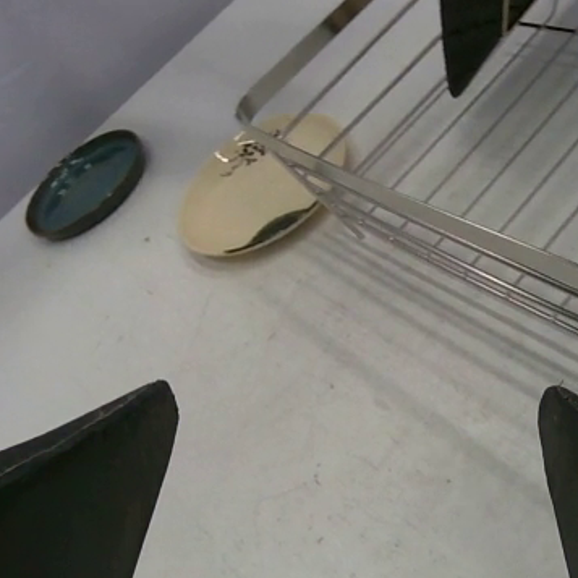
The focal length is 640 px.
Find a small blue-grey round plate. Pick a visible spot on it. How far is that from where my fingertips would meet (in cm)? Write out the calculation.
Where the fingertips would meet: at (355, 400), depth ≈ 14.9 cm
Small blue-grey round plate: at (93, 182), depth ≈ 63.3 cm
Forward = object depth - fingertip depth = 63.3 - 14.9 = 48.4 cm
Right of the fingertips ≈ -28.5 cm
Down from the fingertips ≈ -16.5 cm
Total distance = √(forward² + right² + down²) = √(48.4² + (-28.5)² + (-16.5)²) = 58.5 cm
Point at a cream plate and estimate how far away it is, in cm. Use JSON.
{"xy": [243, 203], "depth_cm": 51.0}
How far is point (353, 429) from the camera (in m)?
0.349
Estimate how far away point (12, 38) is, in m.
0.670
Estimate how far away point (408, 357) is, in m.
0.362
